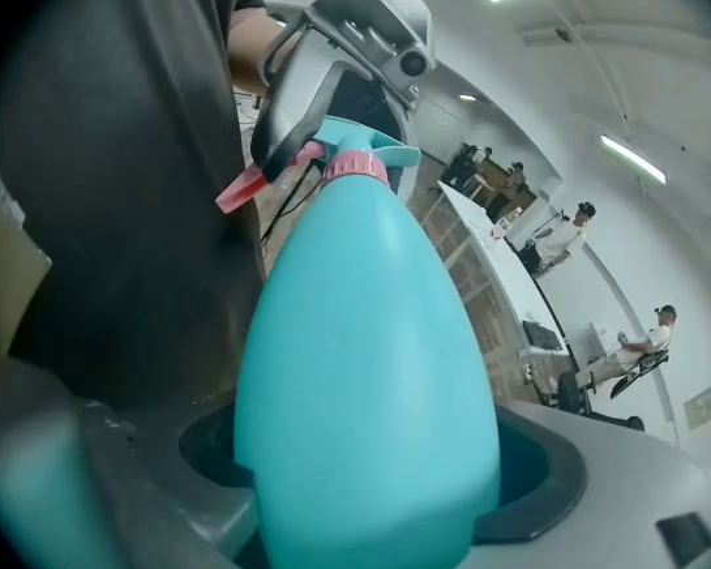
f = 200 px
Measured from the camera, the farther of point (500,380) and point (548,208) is point (548,208).
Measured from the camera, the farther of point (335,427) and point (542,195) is point (542,195).
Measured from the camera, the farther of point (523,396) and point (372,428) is point (523,396).
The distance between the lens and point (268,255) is 1.6 m.
